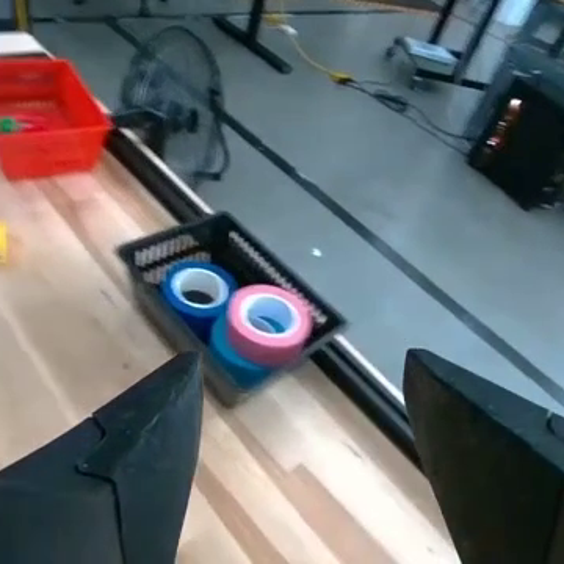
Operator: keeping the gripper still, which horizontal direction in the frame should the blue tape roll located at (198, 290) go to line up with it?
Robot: right
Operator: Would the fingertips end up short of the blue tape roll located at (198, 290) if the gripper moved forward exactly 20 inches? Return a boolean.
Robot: false
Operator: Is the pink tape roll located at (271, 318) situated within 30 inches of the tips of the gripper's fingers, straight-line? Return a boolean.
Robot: true
